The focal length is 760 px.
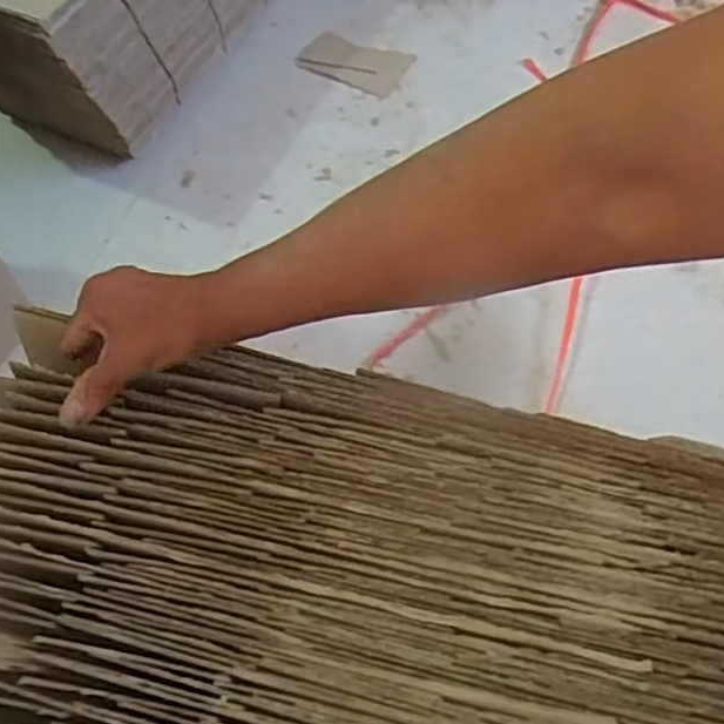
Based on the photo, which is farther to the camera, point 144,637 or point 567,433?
point 567,433

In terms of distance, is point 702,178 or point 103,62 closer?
point 702,178

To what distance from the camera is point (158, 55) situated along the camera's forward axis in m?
0.717

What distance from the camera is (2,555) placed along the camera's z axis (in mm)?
407

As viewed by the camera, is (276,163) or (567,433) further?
(276,163)

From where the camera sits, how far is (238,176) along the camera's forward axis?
0.792 m

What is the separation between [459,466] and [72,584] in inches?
8.64

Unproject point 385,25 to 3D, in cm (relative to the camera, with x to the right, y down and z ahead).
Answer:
(2.8, -41.4, 91.5)

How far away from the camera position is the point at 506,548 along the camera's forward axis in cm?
40.9

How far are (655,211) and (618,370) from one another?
0.414 m

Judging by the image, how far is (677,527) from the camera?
0.417m

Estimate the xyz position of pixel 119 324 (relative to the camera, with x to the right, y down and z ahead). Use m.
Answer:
(-0.131, -0.020, 0.399)

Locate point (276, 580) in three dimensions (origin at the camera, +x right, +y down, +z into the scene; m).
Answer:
(-0.046, 0.113, 0.401)

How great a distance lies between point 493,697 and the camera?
0.377 m

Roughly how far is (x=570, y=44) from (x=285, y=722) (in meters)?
0.802

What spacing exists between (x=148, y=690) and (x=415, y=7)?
0.837 m

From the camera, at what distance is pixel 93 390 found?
16.44 inches

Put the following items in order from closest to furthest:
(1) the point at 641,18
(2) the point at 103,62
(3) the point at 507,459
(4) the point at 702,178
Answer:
(4) the point at 702,178 < (3) the point at 507,459 < (2) the point at 103,62 < (1) the point at 641,18

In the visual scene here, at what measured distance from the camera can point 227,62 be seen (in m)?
0.838

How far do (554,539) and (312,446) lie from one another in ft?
0.452

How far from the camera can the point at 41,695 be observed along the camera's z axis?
0.375 meters

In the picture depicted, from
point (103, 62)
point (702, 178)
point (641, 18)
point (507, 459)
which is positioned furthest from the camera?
point (641, 18)

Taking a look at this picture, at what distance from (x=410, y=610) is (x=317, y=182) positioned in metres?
0.504
